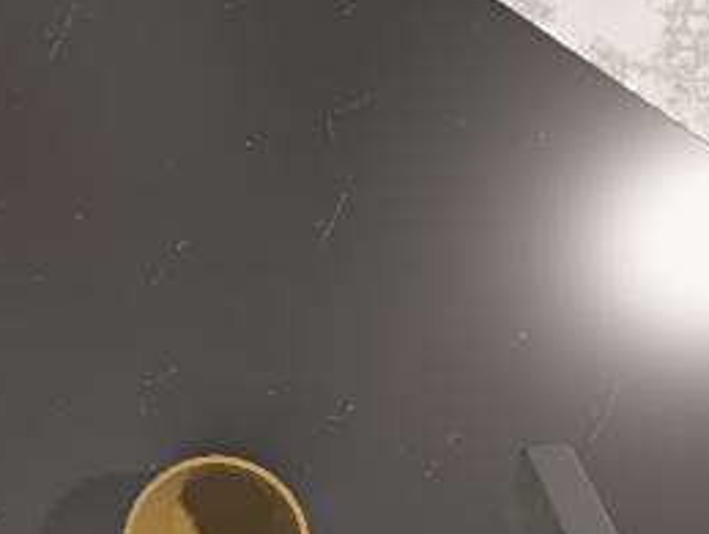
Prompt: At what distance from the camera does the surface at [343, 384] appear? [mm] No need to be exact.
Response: Approximately 464 mm.

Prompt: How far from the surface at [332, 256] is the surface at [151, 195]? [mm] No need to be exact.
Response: 105 mm or so.

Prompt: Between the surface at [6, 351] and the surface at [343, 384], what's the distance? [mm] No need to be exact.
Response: Just about 186 mm.

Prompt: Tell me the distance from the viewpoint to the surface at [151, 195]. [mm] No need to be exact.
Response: 464 mm from the camera.

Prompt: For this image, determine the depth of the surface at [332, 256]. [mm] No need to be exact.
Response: Estimated at 472 mm.

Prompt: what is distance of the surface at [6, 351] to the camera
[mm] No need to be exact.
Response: 445 mm.

